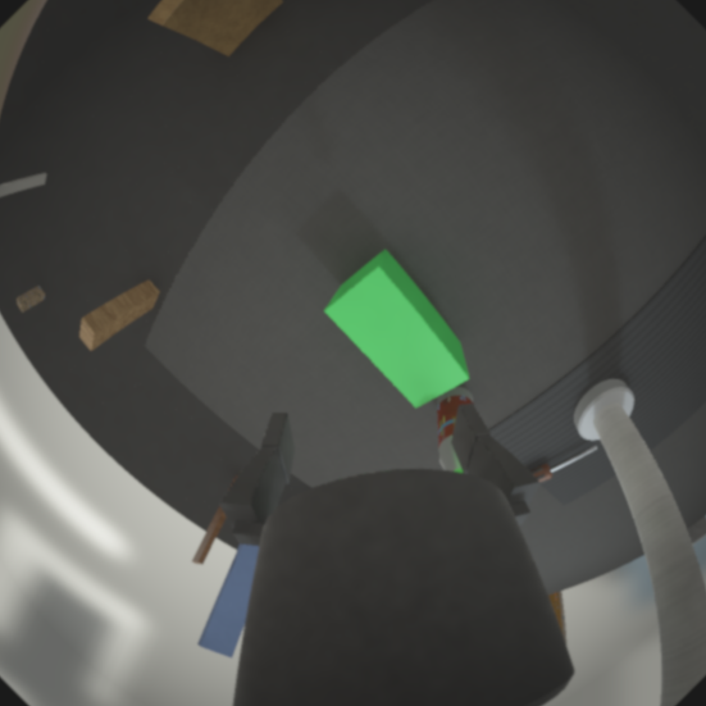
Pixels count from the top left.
1. Quick one: depth of the screwdriver @ column 545, row 470?
A: 11 centimetres
B: 34 centimetres
C: 19 centimetres
D: 6 centimetres
B
2. Point column 150, row 342 or point column 528, row 286, farther from camera?
A: point column 528, row 286
B: point column 150, row 342
B
3. How far is the box @ column 399, row 329 from where the picture was taken?
A: 23 centimetres
B: 13 centimetres
C: 7 centimetres
A
4. Distance from camera: which is greater, point column 237, row 67 or point column 629, row 300?
A: point column 237, row 67
B: point column 629, row 300
A
5. What distance is point column 360, row 240 from the camera at?
A: 12 centimetres
B: 56 centimetres
C: 26 centimetres
D: 5 centimetres
C
6. what is distance between point column 237, row 67 and point column 419, row 67
A: 184 centimetres
B: 124 centimetres
B
7. How far is point column 395, row 68 from me, looking through this camera?
A: 17 centimetres
B: 11 centimetres
A
8. Estimate depth: point column 419, row 67.
A: 16 centimetres
B: 10 centimetres
A
